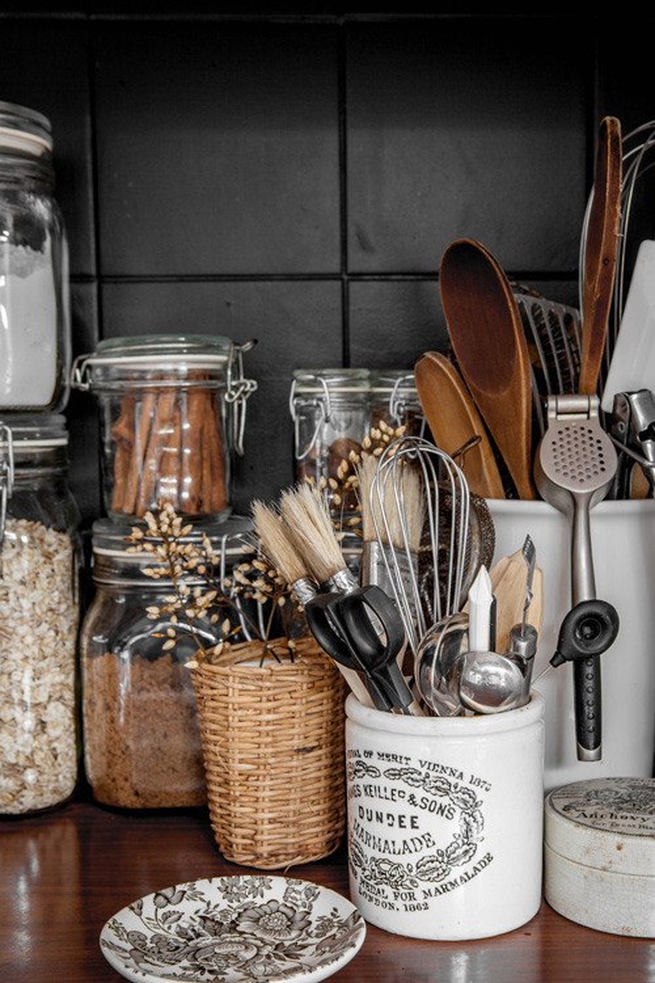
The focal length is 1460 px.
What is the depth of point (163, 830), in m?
0.767
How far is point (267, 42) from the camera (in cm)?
86.6
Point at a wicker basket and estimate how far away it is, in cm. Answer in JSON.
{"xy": [273, 755], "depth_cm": 70.7}
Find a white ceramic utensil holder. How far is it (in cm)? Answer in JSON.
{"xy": [446, 819], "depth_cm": 63.7}
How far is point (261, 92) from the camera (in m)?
0.869
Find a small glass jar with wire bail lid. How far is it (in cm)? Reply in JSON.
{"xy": [151, 667], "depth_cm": 77.9}
